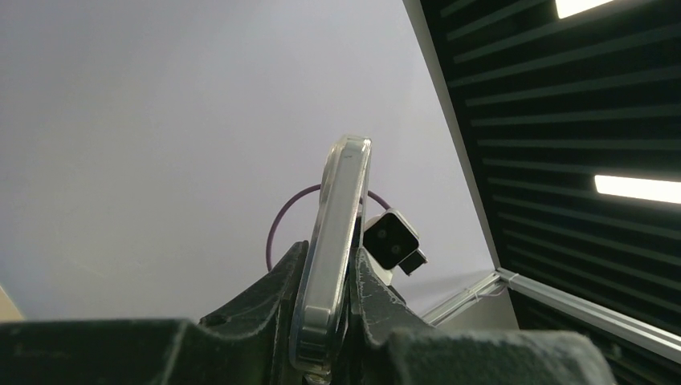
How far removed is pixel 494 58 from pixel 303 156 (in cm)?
198.8

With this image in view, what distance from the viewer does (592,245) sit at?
233.9 cm

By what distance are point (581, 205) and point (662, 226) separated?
41.7cm

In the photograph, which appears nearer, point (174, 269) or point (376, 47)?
point (174, 269)

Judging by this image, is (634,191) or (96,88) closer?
(96,88)

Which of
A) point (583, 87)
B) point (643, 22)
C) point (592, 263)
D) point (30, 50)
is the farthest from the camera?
point (592, 263)

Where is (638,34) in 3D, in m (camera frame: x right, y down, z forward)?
(1.368, -0.754, 1.595)

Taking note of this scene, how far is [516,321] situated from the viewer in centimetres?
319.7

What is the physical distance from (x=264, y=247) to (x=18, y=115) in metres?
0.49

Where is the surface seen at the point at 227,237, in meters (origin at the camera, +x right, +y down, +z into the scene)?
(-0.250, 0.090, 0.728)

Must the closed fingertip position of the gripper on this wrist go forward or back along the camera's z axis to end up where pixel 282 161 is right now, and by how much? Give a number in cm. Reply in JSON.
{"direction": "forward", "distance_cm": 59.6}

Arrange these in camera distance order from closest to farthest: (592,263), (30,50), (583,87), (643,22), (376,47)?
(30,50)
(376,47)
(643,22)
(583,87)
(592,263)

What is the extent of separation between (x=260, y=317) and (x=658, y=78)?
2228 millimetres

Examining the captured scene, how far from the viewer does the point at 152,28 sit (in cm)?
64.0

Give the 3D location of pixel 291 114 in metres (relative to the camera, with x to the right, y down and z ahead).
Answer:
(-0.117, -0.174, 0.738)

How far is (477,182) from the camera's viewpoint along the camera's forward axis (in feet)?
9.66

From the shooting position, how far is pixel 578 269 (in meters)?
2.53

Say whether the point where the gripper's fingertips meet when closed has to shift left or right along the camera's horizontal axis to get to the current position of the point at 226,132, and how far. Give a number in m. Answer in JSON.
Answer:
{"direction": "left", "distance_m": 0.236}

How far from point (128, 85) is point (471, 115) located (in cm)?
244.1

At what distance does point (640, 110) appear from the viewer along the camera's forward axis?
5.689ft

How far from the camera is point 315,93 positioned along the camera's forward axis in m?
0.75

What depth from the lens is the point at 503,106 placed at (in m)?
2.36

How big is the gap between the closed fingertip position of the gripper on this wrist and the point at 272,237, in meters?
0.63

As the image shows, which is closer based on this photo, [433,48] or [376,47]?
[376,47]

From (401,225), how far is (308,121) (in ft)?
1.65

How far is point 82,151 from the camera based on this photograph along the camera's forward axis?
0.63 m

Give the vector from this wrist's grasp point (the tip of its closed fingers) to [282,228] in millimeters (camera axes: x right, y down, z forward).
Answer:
(-132, 48, 611)
